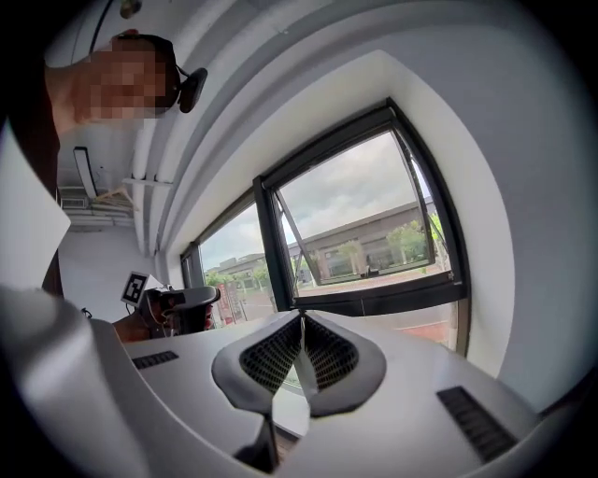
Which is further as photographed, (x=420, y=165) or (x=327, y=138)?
(x=327, y=138)

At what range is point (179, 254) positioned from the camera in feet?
7.293

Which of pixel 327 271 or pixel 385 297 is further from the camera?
pixel 327 271

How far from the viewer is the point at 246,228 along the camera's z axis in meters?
1.180

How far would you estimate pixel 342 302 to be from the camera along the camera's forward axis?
0.625 meters

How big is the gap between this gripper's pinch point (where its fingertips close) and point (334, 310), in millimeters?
630

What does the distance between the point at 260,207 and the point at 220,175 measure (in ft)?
1.063

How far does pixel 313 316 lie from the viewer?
0.308 ft

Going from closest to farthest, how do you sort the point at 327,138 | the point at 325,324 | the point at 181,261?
the point at 325,324 → the point at 327,138 → the point at 181,261

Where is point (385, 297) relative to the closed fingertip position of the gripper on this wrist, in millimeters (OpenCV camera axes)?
(360, 181, 411)

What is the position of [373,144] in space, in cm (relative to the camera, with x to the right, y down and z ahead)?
(38.8, -52.4, 62.0)

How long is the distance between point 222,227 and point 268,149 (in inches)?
39.83

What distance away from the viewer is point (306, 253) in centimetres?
104.6

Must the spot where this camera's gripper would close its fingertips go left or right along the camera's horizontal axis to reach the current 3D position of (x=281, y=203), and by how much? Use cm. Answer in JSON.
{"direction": "left", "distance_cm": 12.6}

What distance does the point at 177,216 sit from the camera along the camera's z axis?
138.7cm

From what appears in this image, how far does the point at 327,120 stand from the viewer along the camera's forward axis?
56.5 centimetres

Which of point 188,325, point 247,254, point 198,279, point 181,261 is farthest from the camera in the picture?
point 181,261

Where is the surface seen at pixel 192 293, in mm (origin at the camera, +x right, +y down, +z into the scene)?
(-180, 86, 191)

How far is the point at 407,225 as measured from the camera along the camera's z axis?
0.684 m

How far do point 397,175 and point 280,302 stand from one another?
96.5 centimetres

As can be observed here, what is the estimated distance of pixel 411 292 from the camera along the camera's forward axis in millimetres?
461

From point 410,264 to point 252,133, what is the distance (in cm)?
111.0

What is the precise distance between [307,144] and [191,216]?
3.803 ft

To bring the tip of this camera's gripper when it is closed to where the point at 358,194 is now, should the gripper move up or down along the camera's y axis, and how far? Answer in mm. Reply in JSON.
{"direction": "up", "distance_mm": 321}

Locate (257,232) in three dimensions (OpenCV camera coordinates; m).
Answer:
(-0.351, -0.069, 1.105)

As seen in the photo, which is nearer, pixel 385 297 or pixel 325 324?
pixel 325 324

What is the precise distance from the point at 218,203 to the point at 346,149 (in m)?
1.032
